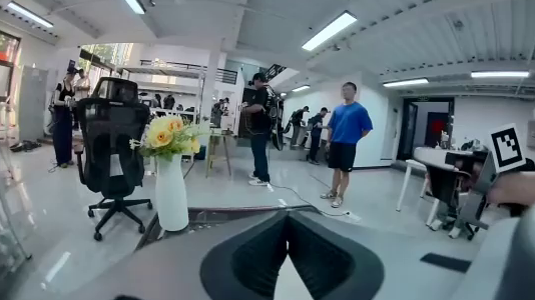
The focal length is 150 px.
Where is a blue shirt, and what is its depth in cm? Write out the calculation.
Pixel: (351, 120)
Opposite edges: (330, 127), (369, 120)
Apparent size = √((369 - 330)² + (127 - 120)²) = 40 px
Real size ≈ 53.3 cm
Depth = focal length × real size / apparent size = 150 × 53.3 / 40 = 199.9 cm
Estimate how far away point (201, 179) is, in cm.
216.5
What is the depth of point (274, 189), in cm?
227.6
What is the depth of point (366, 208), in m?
1.886
